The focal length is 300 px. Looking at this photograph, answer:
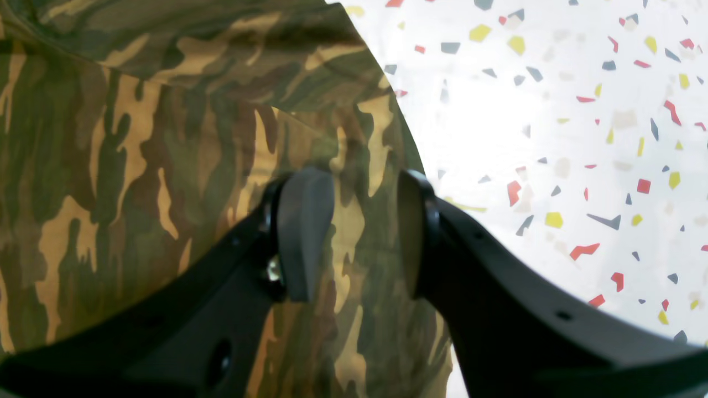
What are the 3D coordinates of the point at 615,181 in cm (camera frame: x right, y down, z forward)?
(17.2, -1.2, 19.8)

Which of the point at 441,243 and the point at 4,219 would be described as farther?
the point at 4,219

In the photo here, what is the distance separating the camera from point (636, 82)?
198 millimetres

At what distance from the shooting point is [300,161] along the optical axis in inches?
7.21

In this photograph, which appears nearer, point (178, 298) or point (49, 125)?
point (178, 298)

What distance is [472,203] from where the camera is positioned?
19.0 cm

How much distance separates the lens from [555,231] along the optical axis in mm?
195

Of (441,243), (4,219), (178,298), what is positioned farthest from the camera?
(4,219)

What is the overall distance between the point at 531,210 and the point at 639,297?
3.79 inches

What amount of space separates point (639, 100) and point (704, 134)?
0.180 ft

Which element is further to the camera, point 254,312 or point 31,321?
point 31,321

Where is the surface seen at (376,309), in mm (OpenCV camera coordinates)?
(14, 66, 183)

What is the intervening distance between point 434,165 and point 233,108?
0.129 metres

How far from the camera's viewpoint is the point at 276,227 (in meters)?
0.086

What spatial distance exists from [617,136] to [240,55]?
248 millimetres

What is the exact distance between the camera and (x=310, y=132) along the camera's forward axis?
18.4 cm

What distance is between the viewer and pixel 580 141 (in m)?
0.196

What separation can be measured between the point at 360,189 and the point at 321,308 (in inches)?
2.96

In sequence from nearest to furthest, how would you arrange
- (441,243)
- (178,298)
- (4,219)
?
(178,298) < (441,243) < (4,219)

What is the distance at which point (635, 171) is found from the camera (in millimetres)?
199

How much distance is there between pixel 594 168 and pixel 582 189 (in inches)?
0.63

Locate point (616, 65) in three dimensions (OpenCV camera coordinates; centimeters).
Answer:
(17.2, -8.8, 19.7)

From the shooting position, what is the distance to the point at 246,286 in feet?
0.244
